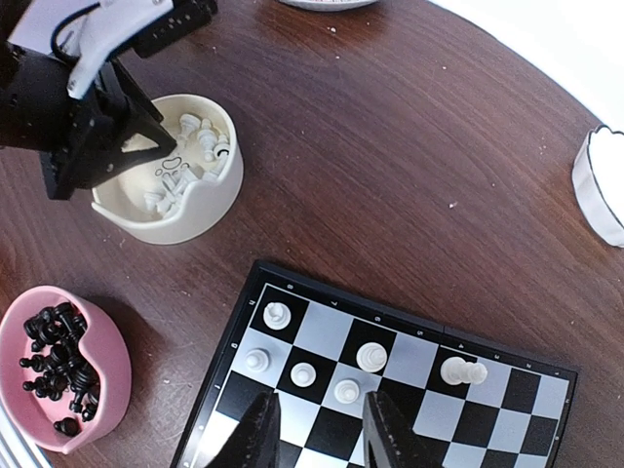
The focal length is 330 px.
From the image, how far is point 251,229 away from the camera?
0.834 ft

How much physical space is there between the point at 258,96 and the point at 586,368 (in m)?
0.407

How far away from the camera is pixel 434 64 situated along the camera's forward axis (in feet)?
1.084

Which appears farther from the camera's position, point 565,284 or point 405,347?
point 565,284

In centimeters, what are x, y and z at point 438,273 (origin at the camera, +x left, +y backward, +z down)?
(-9.4, -24.4, 3.3)

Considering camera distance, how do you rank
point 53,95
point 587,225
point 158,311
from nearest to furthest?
point 53,95 < point 158,311 < point 587,225

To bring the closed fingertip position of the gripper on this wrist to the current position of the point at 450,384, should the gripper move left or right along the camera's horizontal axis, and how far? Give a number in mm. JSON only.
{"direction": "right", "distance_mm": 90}

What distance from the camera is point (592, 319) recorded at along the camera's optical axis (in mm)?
229

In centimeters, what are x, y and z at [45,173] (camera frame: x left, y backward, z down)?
(16.2, -14.9, -3.5)

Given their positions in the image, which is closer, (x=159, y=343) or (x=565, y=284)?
(x=159, y=343)

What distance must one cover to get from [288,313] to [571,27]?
482 millimetres

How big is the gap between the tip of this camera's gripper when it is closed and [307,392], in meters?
0.116

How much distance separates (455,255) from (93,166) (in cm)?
26.6

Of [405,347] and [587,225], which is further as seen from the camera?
[587,225]

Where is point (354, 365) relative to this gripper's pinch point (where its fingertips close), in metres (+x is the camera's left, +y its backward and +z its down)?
(-0.023, -0.112, 0.033)

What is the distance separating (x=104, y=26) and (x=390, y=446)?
0.684 feet

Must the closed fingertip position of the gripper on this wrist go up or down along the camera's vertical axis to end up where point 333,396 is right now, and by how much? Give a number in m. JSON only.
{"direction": "down", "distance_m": 0.052}

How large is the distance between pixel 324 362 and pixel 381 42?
0.344 meters

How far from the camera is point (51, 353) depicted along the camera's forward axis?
0.611 feet

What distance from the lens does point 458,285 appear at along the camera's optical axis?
24.1cm

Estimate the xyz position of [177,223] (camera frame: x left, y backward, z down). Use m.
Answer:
(0.097, -0.217, -0.005)

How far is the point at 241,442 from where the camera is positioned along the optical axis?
0.064 metres

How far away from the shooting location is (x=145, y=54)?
0.149 metres

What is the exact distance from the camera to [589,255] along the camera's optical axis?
252mm

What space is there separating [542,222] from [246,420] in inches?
11.96

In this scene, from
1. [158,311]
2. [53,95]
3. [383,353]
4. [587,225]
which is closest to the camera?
[53,95]

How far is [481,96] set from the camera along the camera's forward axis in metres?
0.316
